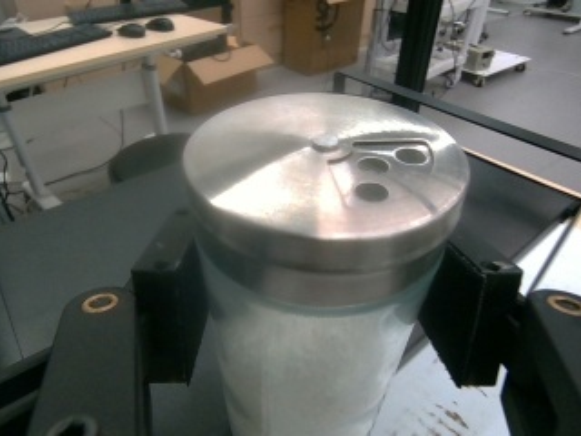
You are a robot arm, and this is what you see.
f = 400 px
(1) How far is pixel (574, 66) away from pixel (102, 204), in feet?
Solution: 12.4
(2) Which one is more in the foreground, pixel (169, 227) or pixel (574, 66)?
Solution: pixel (169, 227)
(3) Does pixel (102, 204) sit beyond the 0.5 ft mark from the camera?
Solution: yes
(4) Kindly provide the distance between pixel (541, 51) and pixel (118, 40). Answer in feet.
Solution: 11.3
